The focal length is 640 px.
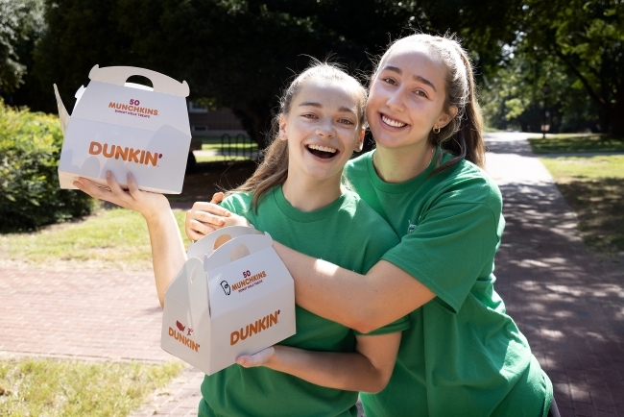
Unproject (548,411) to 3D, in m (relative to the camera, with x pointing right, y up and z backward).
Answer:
(0.71, -0.61, -1.93)

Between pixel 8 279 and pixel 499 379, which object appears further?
pixel 8 279

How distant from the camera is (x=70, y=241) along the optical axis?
938cm

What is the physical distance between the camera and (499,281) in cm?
742

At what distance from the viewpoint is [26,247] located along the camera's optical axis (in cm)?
902

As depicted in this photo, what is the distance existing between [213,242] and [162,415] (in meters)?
2.88

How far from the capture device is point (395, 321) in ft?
5.73

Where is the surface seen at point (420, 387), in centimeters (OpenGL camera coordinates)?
(32, -53, -188)

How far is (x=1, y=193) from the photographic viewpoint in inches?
394

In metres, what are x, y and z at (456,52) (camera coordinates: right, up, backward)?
(0.44, 0.48, -1.97)

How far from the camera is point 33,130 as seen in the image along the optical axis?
35.6 feet

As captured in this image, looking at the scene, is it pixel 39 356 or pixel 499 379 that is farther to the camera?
pixel 39 356

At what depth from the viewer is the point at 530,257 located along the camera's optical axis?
8.71 metres

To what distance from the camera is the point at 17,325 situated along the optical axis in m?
5.93

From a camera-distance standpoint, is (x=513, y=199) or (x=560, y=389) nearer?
(x=560, y=389)

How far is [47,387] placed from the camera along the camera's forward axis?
4.34 meters

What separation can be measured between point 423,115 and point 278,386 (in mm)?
890

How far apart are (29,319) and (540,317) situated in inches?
193

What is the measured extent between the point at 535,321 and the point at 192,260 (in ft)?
17.0

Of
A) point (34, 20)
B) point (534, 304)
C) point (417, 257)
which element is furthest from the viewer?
point (34, 20)

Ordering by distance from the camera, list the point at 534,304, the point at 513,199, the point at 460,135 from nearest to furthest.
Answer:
1. the point at 460,135
2. the point at 534,304
3. the point at 513,199

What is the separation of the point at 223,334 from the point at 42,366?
380cm

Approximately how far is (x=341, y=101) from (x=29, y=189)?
966cm
